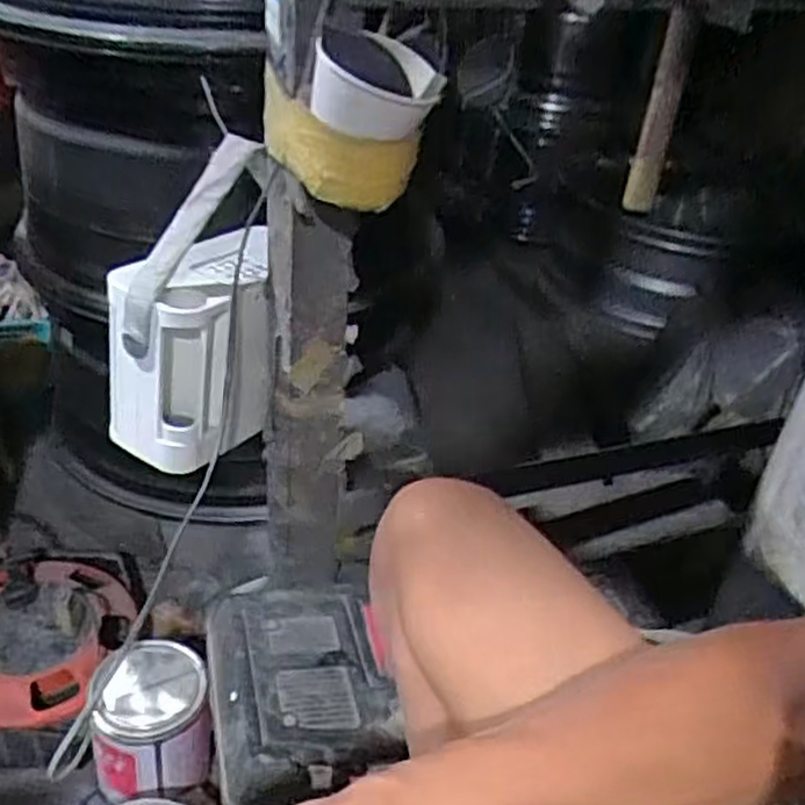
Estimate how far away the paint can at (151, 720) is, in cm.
73.6
